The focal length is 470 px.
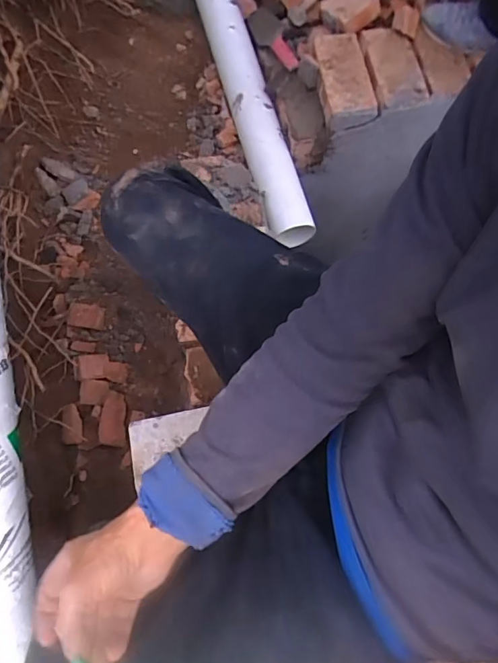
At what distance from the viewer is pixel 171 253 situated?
1.581ft

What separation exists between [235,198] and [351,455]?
0.831 meters

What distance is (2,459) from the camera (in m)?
0.612

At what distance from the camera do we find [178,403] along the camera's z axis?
1.043 m

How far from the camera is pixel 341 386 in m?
0.355

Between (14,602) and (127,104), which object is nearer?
(14,602)

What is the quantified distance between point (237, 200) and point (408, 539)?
2.919 feet

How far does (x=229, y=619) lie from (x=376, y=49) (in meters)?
1.174

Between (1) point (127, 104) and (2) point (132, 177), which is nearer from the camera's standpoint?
(2) point (132, 177)

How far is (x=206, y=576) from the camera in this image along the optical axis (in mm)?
440

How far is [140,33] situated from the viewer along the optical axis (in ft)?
4.323

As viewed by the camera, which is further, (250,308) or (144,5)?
(144,5)

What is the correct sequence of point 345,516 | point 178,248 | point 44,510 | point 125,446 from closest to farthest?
1. point 345,516
2. point 178,248
3. point 44,510
4. point 125,446

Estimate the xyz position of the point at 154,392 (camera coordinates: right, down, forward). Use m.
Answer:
(-0.209, 0.134, 1.032)

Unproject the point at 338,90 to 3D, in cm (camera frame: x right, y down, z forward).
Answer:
(20.3, -55.0, 106.6)

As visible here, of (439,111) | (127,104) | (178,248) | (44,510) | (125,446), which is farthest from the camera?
(127,104)

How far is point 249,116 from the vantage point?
3.795 feet

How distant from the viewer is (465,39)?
3.516 feet

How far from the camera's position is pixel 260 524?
45.6cm

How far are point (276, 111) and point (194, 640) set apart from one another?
111.6cm

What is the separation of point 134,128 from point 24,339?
697mm

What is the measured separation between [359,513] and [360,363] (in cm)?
15.5

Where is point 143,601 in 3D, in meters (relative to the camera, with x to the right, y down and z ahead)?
(-0.094, 0.242, 0.419)
